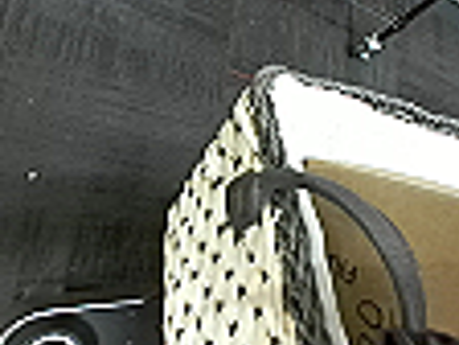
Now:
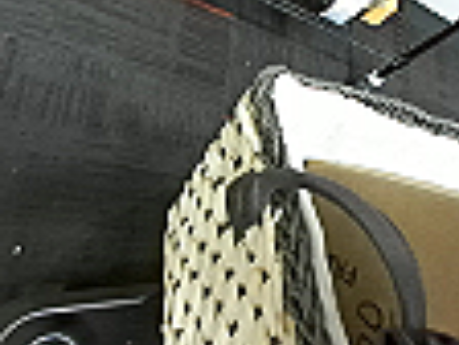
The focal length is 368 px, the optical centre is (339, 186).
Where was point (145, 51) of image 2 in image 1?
[152, 2]
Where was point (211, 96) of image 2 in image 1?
[215, 49]
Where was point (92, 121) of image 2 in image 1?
[102, 62]
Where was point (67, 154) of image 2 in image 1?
[79, 91]
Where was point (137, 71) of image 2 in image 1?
[145, 20]
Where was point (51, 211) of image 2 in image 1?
[64, 143]
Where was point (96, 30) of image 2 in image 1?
out of view
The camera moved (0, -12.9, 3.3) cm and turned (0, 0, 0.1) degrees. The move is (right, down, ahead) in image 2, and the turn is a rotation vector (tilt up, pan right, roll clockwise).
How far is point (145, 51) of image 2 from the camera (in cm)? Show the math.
In image 1: (152, 2)
Lens distortion: small
With the camera's turn undone = (152, 2) rotated by (0, 0, -0.1) degrees = (152, 2)
Parallax in y = 2 − 51 = -49 px
Pixels from centre = 2 − 186 = -184 px
Depth = (focal length × move down − pixels from centre × move ahead) ÷ parallax = (368 × (-12.9) − (-184) × 3.3) ÷ (-49) = (-4747.2 − (-607.2)) ÷ (-49) = -4140 ÷ (-49) = 84.5 cm
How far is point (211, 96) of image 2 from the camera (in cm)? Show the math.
In image 1: (215, 49)
Lens distortion: small
With the camera's turn undone = (215, 49) rotated by (0, 0, -0.1) degrees = (215, 49)
Parallax in y = 49 − 96 = -47 px
Pixels from centre = 49 − 186 = -137 px
Depth = (focal length × move down − pixels from centre × move ahead) ÷ parallax = (368 × (-12.9) − (-137) × 3.3) ÷ (-47) = (-4747.2 − (-452.1)) ÷ (-47) = -4295.1 ÷ (-47) = 91.4 cm
